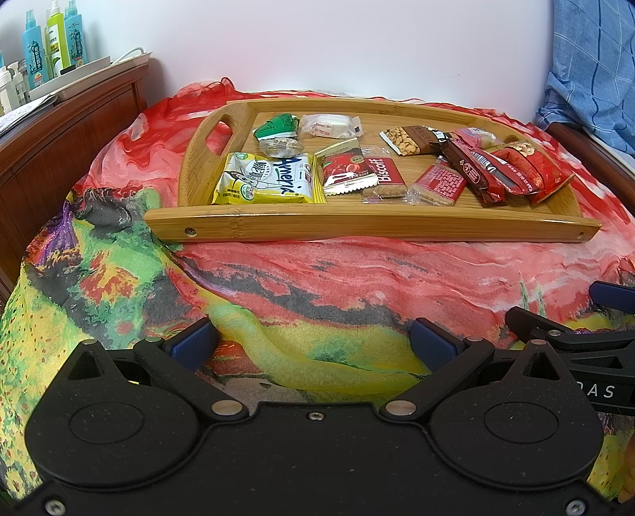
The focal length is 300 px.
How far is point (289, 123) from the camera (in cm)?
25.3
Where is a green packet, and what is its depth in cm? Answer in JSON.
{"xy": [275, 125], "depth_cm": 25.0}
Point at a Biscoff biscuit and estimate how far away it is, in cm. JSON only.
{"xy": [382, 179], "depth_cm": 21.6}
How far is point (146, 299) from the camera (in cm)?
15.8
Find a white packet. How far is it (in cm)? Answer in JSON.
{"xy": [330, 126], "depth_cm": 28.1}
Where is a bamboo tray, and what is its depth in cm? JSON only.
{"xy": [357, 228], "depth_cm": 17.8}
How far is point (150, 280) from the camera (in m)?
0.167
